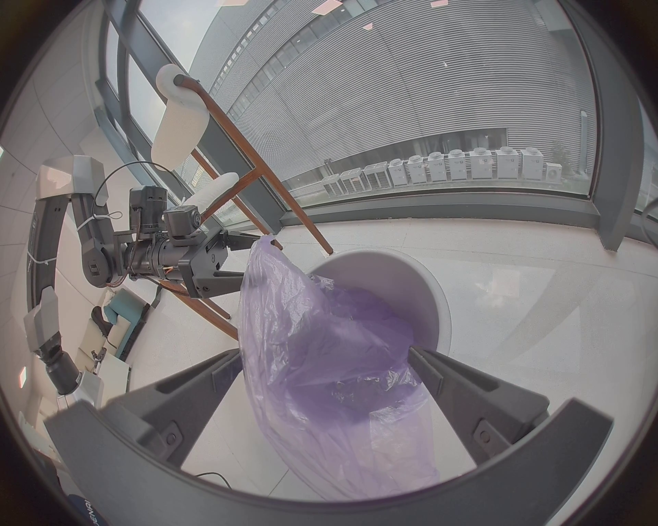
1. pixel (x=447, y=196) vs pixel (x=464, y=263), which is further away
Pixel (x=447, y=196) is more distant.
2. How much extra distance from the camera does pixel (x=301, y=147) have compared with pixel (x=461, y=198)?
Pixel (x=301, y=147) sits 22.9 cm further back.
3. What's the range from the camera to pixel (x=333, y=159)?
Maybe 65.5 cm.
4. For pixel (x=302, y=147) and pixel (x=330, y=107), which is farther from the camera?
pixel (x=302, y=147)
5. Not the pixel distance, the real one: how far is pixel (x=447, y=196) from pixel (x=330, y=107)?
My estimate is 48.6 cm.
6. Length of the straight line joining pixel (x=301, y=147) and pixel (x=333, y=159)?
15.9 cm
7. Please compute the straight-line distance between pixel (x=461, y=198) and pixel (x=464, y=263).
I get 21.9 cm.
